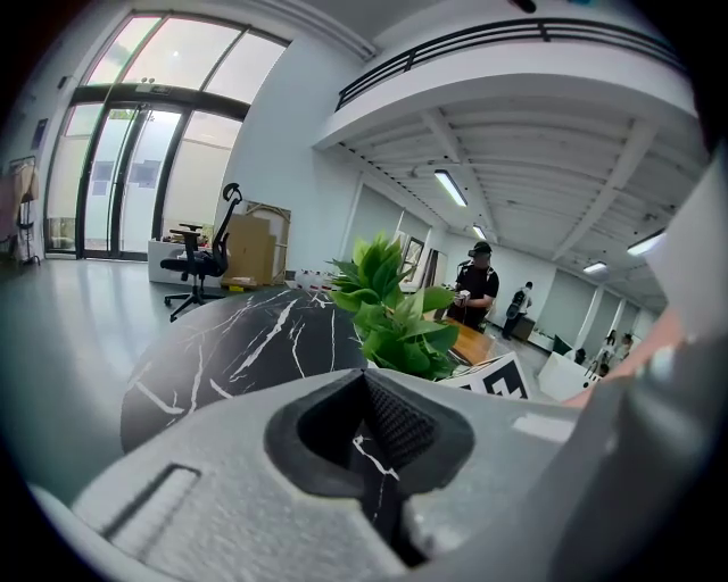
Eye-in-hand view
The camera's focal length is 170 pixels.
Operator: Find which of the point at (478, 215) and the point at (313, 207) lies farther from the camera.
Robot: point at (478, 215)
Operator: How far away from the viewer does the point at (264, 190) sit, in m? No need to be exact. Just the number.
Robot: 2.2
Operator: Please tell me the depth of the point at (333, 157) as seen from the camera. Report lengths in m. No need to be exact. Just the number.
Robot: 2.6
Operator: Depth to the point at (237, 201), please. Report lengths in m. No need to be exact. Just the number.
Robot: 1.2
